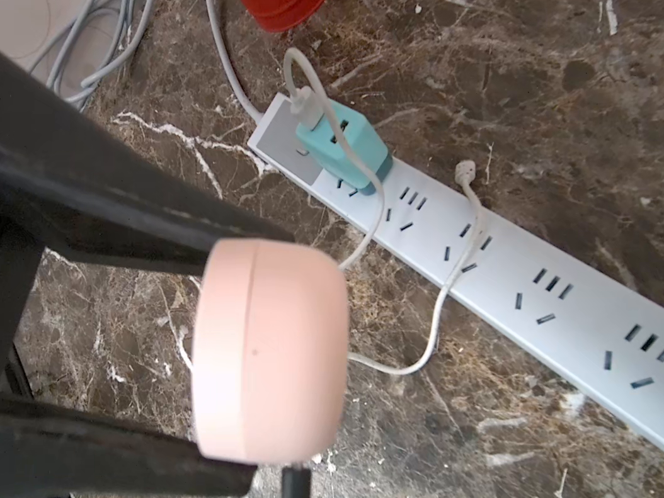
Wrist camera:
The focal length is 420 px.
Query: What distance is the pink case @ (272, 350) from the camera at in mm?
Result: 68 millimetres.
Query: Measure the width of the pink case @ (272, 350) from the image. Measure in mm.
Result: 26 millimetres.
